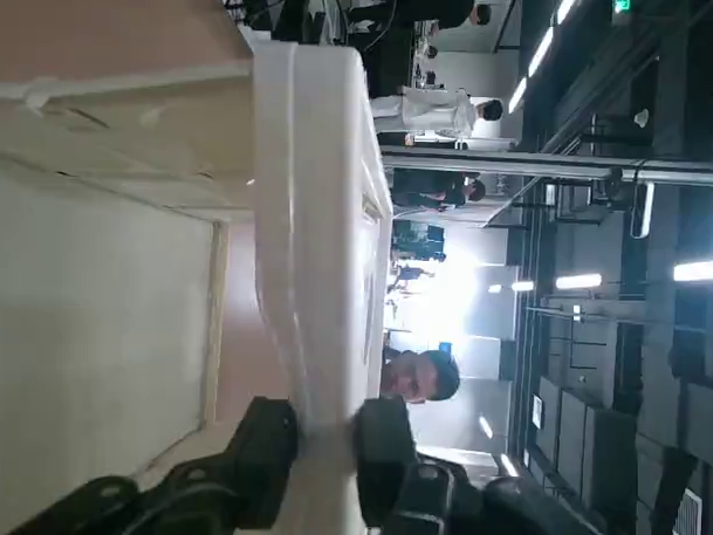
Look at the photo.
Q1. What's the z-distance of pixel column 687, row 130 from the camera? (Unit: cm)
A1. 323

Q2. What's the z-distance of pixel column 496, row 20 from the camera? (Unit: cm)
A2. 627

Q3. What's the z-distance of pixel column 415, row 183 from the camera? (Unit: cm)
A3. 527

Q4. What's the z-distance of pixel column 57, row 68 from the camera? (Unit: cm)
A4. 32

